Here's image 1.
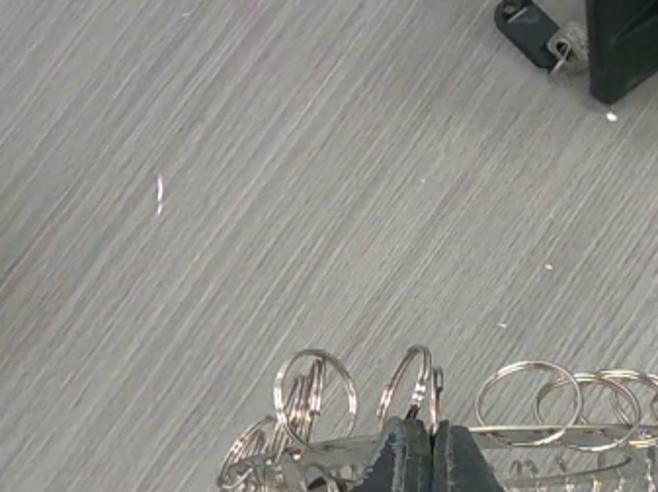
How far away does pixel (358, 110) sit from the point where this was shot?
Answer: 0.407 m
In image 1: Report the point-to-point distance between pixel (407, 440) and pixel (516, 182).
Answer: 0.258 m
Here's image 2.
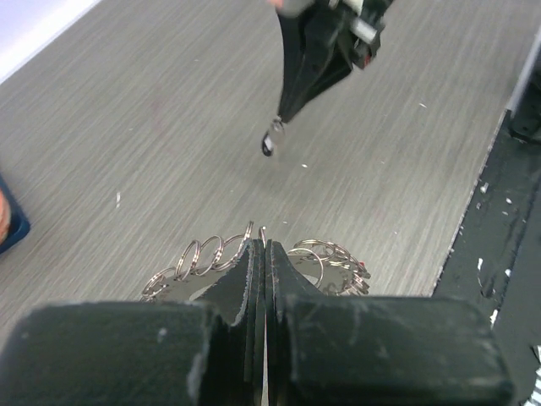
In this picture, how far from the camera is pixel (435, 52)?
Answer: 0.484 m
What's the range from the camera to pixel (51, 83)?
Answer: 0.513 m
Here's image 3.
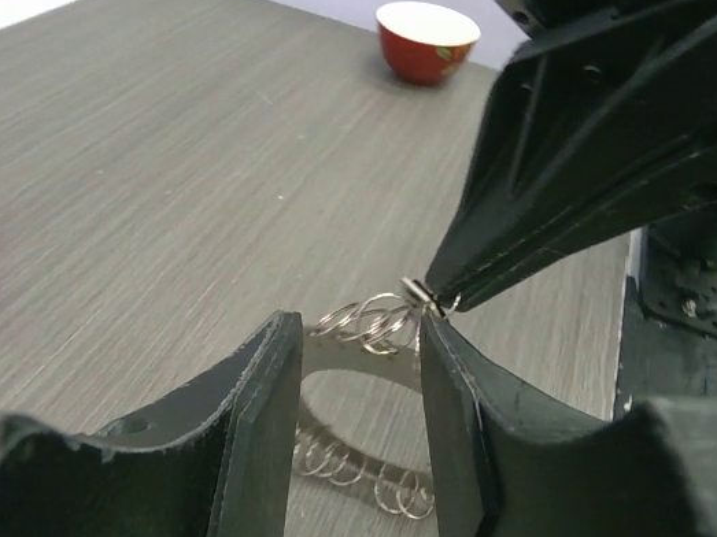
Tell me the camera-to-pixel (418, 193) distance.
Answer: 0.480 m
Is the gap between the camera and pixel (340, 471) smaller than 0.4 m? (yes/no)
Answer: Yes
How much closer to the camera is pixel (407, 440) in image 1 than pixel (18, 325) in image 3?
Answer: 0.217 m
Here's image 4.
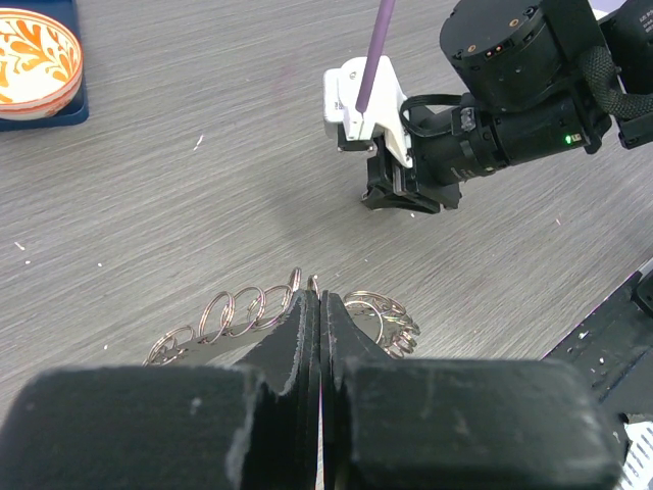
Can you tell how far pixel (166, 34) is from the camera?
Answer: 0.477 m
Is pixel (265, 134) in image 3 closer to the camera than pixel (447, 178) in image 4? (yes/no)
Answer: No
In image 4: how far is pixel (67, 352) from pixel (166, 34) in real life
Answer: 0.379 m
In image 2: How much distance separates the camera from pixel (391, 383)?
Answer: 0.029 m
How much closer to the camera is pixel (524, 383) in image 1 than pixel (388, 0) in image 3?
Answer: 0.386 m
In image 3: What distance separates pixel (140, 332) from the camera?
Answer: 0.348 m
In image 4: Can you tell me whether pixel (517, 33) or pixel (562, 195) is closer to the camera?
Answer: Pixel (517, 33)
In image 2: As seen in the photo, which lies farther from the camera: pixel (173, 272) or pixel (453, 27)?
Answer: Pixel (453, 27)
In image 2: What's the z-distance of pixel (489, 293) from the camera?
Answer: 0.333 m
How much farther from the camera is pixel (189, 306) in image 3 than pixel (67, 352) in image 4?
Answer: 0.063 m
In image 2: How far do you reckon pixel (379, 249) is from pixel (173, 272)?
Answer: 0.229 m
